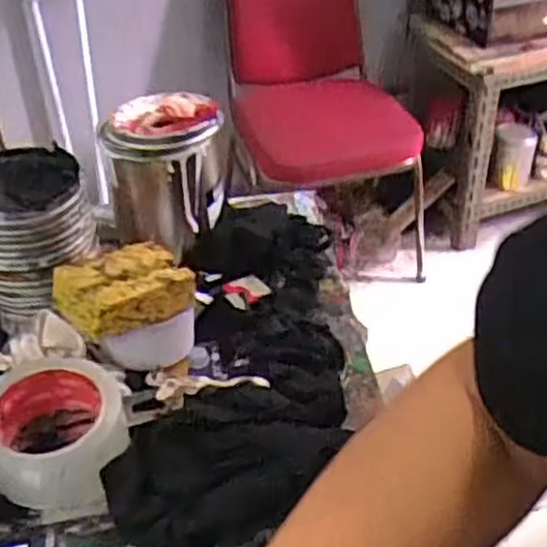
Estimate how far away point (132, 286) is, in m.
0.606
